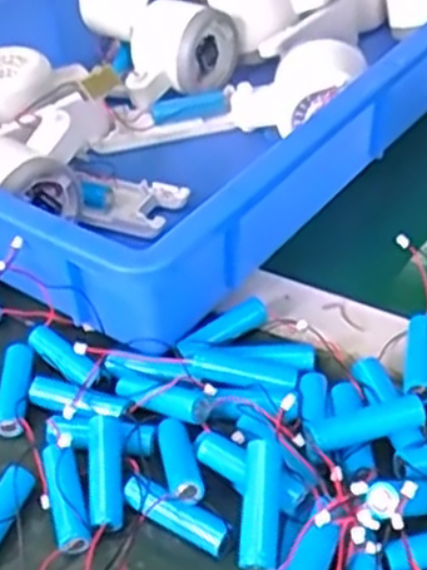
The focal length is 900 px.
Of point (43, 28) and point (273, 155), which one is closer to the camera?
point (273, 155)

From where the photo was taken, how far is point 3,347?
0.454m

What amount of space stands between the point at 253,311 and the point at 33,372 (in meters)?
0.114

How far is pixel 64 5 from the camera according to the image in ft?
2.073

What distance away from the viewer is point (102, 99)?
56.8 centimetres

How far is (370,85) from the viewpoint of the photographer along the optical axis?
48.8cm

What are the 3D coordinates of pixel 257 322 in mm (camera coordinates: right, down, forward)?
(22, 19, 451)

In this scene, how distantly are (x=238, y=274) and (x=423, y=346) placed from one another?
0.329 ft

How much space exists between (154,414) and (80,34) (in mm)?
341

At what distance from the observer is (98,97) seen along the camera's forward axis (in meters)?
0.562

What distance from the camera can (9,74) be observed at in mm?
556

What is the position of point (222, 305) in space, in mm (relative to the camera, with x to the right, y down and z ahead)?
(4, 11, 464)

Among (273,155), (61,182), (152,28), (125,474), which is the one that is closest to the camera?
(125,474)

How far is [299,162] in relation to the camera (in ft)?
1.473

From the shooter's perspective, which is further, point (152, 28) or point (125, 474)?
point (152, 28)

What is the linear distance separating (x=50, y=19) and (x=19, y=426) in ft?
1.075

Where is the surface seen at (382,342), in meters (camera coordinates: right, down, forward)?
(0.083, 0.029, 0.447)

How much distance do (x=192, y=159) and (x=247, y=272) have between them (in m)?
0.143

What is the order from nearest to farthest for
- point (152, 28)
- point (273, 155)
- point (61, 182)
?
point (273, 155) → point (61, 182) → point (152, 28)

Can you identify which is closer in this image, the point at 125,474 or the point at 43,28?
the point at 125,474

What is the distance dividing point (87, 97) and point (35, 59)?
0.130 ft

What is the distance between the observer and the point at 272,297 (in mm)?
475

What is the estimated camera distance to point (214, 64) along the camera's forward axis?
622 millimetres
